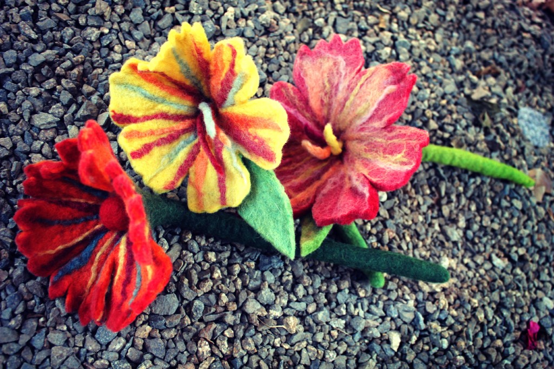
Which is farther from the spot the photo was taken from, point column 531, row 96 or the yellow felted flower at column 196, row 118? -> point column 531, row 96
What's the depth of the flower bouquet at column 228, row 170 in this frame, in millimeters? Digits only. -> 425
How far does the camera sit from the pink felted flower at column 345, row 133, in millimeters? Digits only. -> 475
Which one's further back, the felted flower at column 90, row 232 or point column 269, row 33? -> point column 269, row 33
Please give distance of the flower bouquet at column 228, row 170 from the felted flower at column 90, row 232. I need it in millimeters. Digits only. -> 91
What's the camera depth reading for point column 430, row 305, in millimeters? Digits only. -> 541
Depth estimate for point column 24, row 9, please. I need it in millimeters. Digits only. -> 504
